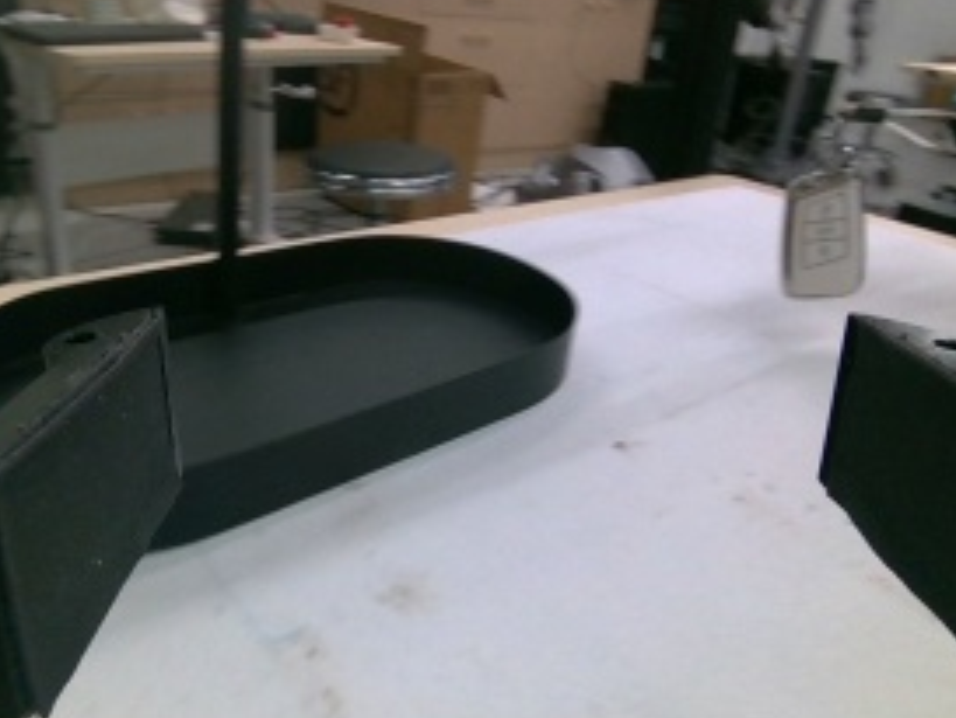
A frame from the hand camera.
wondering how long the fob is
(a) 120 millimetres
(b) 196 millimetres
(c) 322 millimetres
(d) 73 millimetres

d

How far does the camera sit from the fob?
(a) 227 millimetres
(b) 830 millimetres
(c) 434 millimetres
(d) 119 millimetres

c

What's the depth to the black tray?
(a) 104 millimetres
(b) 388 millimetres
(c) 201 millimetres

b

